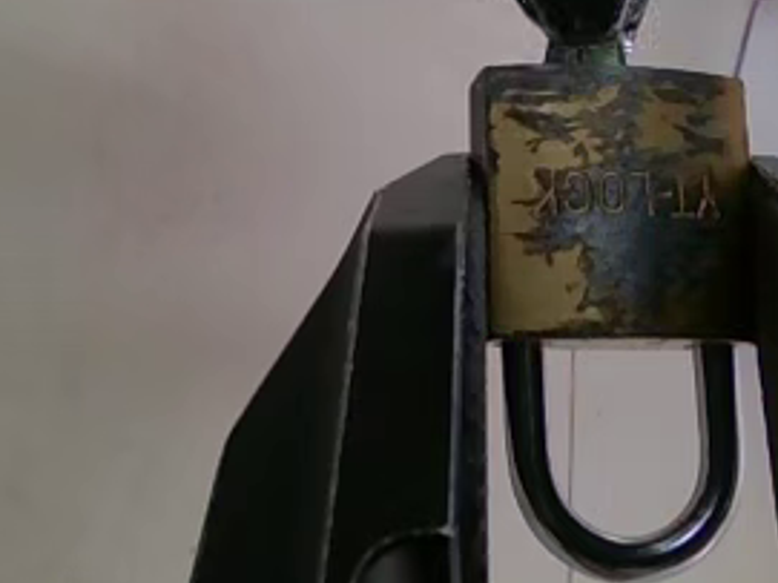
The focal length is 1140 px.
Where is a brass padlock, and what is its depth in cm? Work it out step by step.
Position in the image: (621, 205)
Edge pixels: (611, 67), (611, 337)
Size in pixels = 337 − 67 = 270 px
True size ≈ 2.3 cm
Distance = focal length × true size / size in pixels = 1140 × 2.3 / 270 = 9.7 cm
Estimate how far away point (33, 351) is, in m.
0.16
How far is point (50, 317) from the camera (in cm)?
16.6
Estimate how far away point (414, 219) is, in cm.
8.5
